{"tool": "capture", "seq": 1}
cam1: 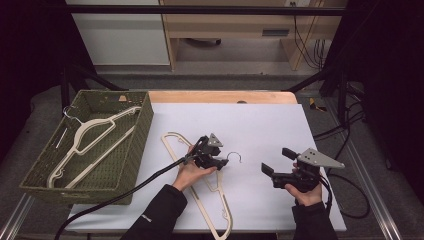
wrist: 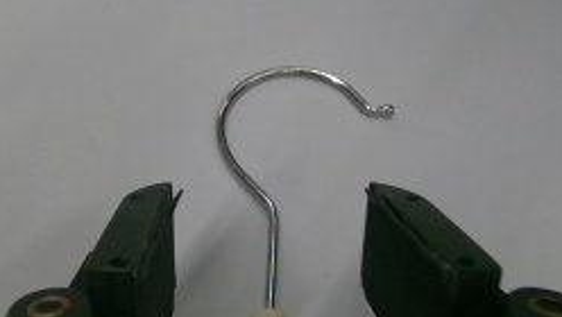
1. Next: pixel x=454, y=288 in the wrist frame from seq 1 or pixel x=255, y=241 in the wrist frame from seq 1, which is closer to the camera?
pixel x=454, y=288 in the wrist frame from seq 1
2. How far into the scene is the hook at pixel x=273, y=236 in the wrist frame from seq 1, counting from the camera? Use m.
approx. 0.127 m
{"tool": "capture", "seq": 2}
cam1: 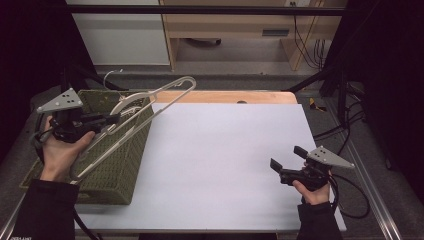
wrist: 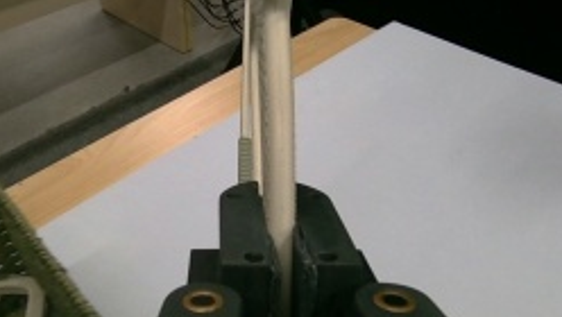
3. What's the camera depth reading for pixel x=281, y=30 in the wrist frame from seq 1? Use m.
approx. 0.165 m
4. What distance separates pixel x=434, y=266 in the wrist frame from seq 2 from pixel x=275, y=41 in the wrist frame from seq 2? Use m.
approx. 0.384 m
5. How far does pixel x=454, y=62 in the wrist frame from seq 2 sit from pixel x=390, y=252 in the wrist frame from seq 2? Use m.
approx. 0.358 m
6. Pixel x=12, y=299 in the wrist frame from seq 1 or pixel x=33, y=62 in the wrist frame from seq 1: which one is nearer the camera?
pixel x=12, y=299 in the wrist frame from seq 1
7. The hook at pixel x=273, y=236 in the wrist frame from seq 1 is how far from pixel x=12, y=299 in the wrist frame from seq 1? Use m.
approx. 0.067 m
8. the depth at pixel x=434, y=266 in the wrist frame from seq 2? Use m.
approx. 0.431 m
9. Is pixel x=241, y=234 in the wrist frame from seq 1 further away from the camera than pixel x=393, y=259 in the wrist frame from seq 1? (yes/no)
yes
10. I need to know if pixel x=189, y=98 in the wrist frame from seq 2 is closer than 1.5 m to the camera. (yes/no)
yes
